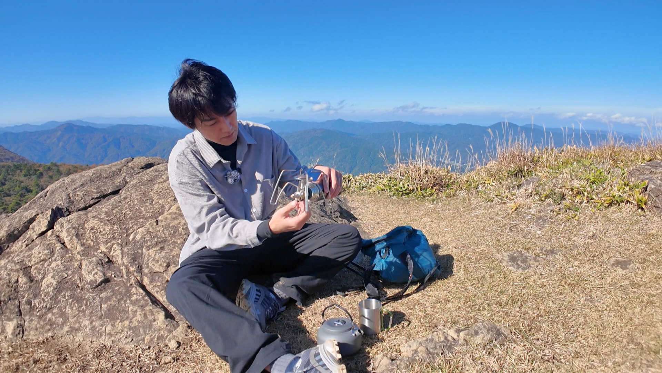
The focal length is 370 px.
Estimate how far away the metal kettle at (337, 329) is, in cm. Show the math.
Edge pixels: (342, 307), (342, 356)
True size ≈ 30.4 cm
Size in the image = 356 - 307 = 49 px
Distance from the camera = focal length × true size / size in the image = 370 × 30.4 / 49 = 229.6 cm
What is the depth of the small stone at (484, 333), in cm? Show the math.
Edge pixels: (458, 338), (510, 335)
True size ≈ 33.2 cm
Size in the image = √((510 - 458)² + (338 - 335)²) = 52 px
Distance from the camera = focal length × true size / size in the image = 370 × 33.2 / 52 = 236.2 cm
